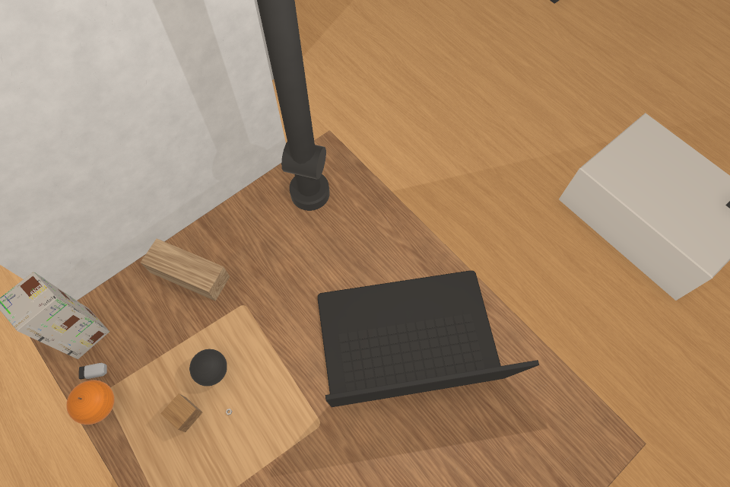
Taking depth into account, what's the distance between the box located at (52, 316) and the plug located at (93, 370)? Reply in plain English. Best guess: 16.0 cm.
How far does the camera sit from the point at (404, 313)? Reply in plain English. It's 103.6 cm away.
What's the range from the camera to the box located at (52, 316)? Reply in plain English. It's about 87.2 cm away.
